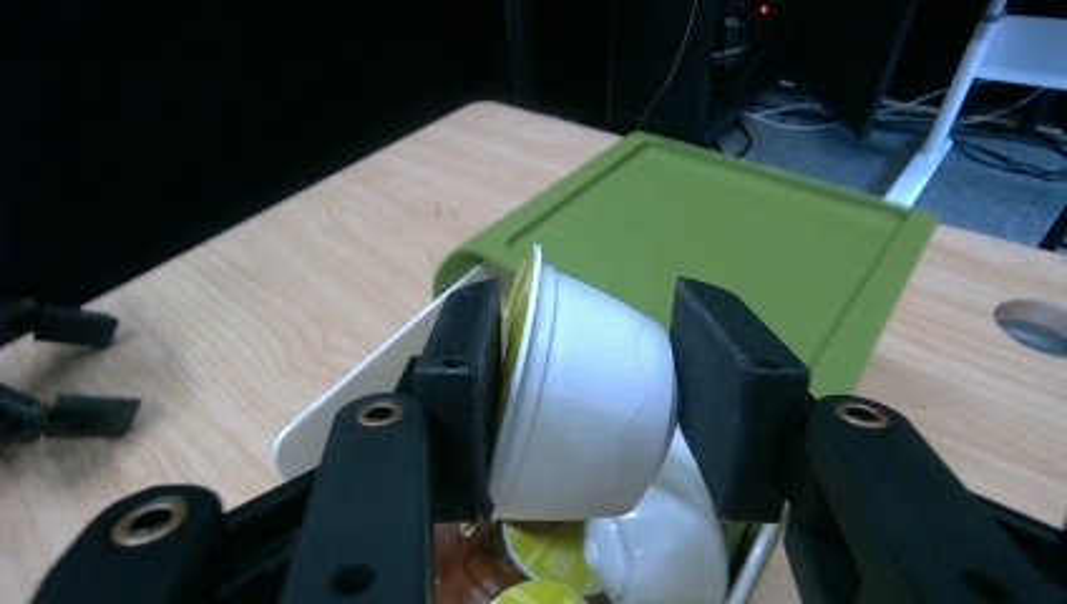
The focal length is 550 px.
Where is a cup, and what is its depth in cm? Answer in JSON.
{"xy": [585, 383], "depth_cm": 7.9}
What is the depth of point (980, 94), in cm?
166.3
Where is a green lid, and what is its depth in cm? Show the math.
Location: (718, 240)
Opposite edges: (516, 208), (892, 305)
Size in pixels = √((892 − 516)² + (305 − 208)²) = 388 px
Physical size ≈ 14.0 cm
Depth = focal length × physical size / size in pixels = 550 × 14.0 / 388 = 19.8 cm
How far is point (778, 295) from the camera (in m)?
0.18
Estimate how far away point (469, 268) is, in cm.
21.8
